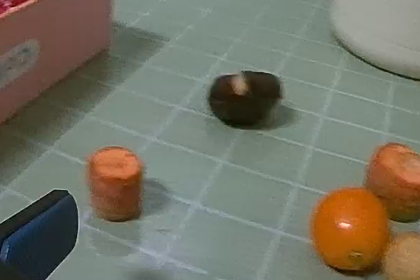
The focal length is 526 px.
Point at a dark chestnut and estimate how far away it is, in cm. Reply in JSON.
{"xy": [246, 98], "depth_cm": 26.3}
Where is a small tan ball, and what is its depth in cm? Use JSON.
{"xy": [409, 263], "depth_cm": 17.8}
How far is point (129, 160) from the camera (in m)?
0.205
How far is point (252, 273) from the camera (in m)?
0.190
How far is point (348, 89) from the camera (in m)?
0.333
